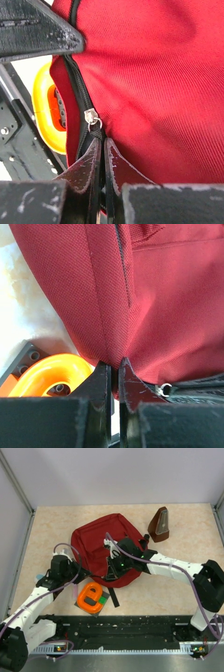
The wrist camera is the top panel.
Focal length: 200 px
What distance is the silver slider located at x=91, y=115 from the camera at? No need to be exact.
~15 centimeters
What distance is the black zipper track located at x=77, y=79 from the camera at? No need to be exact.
~15 centimeters
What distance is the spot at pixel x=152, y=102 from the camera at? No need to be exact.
~13 centimeters
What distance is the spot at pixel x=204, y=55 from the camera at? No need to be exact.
~14 centimeters
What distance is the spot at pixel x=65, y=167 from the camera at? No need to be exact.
~33 centimeters
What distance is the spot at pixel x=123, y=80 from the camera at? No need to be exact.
~14 centimeters
